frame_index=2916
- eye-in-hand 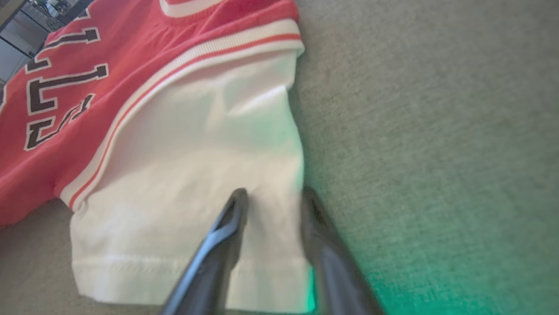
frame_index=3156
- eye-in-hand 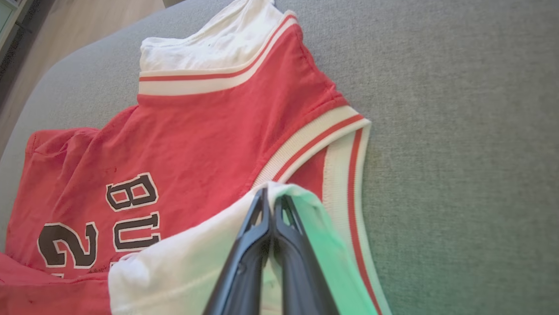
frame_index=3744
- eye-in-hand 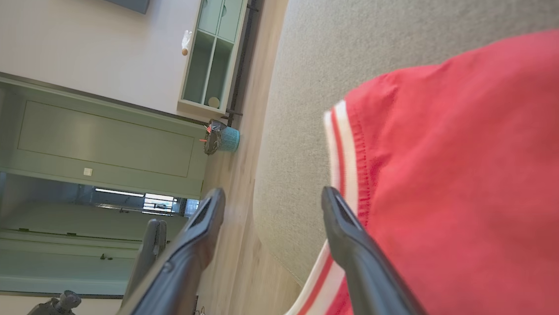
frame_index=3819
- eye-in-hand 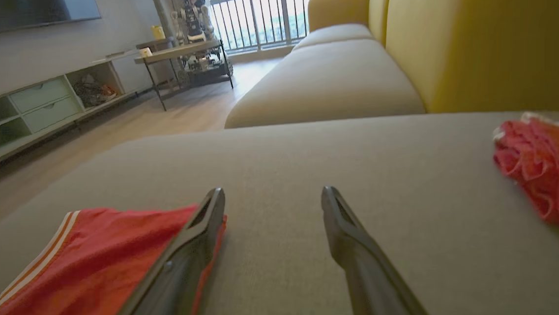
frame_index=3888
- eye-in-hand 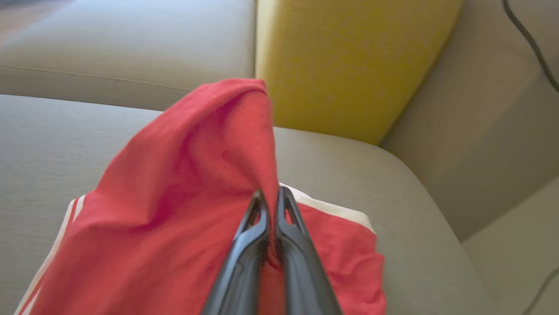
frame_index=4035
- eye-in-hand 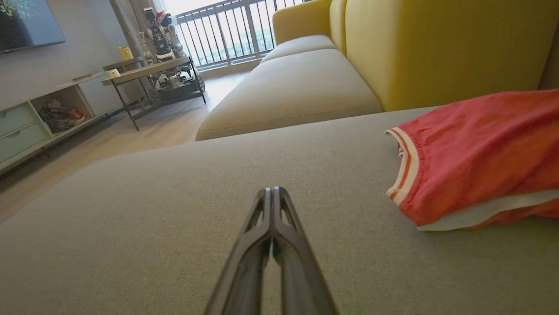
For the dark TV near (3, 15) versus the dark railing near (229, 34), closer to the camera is the dark TV.
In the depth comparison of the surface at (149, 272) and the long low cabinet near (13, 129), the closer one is the surface at (149, 272).
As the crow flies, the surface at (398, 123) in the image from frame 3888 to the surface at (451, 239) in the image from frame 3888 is 24 centimeters.
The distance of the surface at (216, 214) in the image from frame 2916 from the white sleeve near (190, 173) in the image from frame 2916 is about 2 centimeters.
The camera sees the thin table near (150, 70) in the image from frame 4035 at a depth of 194 centimeters.
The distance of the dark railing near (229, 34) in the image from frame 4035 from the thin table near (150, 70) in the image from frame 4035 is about 184 centimeters.
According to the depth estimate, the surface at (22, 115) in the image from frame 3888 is 32 centimeters from the camera.
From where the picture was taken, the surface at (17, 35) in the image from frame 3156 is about 161 centimeters away.
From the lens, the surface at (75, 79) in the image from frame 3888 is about 48 centimeters away.
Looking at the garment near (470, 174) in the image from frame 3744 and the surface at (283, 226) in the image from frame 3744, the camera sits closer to the garment near (470, 174) in the image from frame 3744.
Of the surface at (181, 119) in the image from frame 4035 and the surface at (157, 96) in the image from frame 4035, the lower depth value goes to the surface at (181, 119) in the image from frame 4035.
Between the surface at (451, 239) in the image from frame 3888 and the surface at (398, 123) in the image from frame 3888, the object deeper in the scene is the surface at (398, 123) in the image from frame 3888.
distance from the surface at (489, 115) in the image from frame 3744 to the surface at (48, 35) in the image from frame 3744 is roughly 274 centimeters
